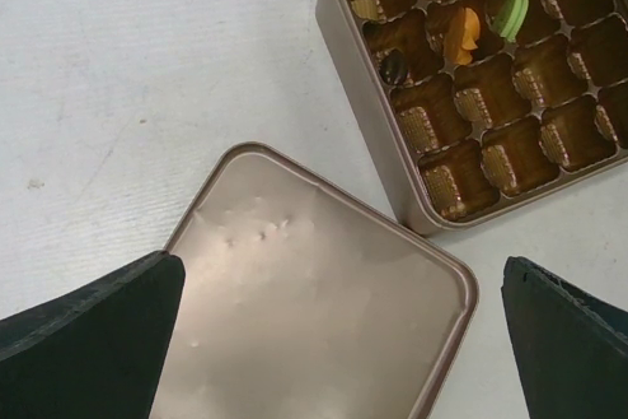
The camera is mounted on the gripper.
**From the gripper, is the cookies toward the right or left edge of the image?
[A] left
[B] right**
B

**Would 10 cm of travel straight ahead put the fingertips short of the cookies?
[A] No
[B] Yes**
B

